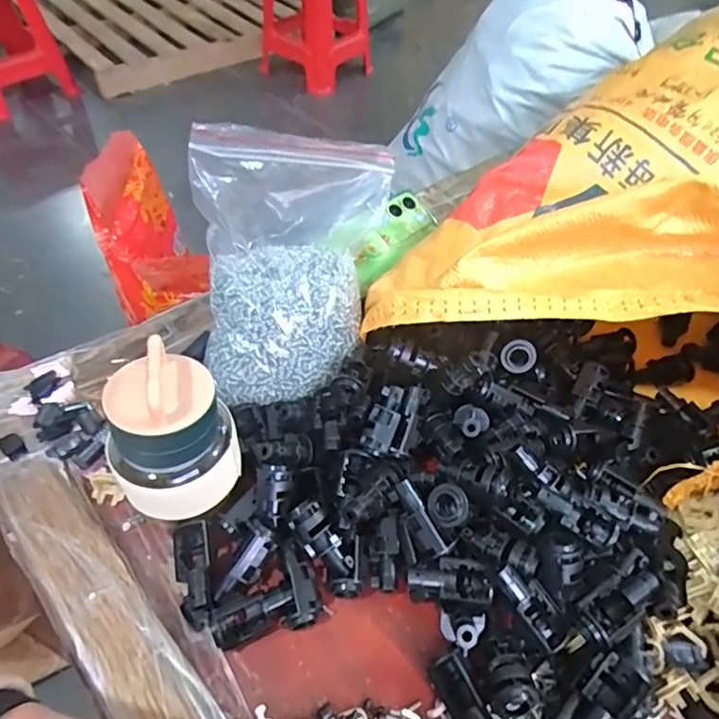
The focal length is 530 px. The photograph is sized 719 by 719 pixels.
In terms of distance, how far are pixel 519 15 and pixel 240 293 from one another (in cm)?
79.6

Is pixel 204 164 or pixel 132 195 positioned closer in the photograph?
pixel 204 164

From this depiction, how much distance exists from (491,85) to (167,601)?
2.926ft

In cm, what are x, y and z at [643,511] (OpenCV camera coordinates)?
(19.6, 10.5, 35.7)

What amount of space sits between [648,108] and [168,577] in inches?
23.40

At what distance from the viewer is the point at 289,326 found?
0.381 metres

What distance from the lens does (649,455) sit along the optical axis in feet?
1.223

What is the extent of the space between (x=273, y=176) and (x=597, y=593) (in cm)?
35.1

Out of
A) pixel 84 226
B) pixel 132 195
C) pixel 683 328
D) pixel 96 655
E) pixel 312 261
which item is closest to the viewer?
pixel 96 655

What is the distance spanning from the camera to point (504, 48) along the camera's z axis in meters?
0.872

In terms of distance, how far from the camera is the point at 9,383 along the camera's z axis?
0.419 meters

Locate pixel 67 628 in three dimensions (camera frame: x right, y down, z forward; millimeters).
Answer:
(-172, 158, 319)

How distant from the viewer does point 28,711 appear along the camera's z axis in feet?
0.824

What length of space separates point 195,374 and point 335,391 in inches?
4.05

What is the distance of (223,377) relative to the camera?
39.6cm

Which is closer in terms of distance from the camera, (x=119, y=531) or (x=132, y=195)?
(x=119, y=531)

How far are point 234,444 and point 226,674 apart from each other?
13.6cm

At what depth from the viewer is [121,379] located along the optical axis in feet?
1.032

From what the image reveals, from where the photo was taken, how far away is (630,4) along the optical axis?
0.889 m

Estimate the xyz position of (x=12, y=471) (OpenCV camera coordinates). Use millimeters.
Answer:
(-241, 78, 377)

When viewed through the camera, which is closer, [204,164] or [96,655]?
[96,655]

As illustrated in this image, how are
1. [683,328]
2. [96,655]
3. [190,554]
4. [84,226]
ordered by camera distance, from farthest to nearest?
[84,226], [683,328], [190,554], [96,655]

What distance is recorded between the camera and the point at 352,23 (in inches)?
88.39
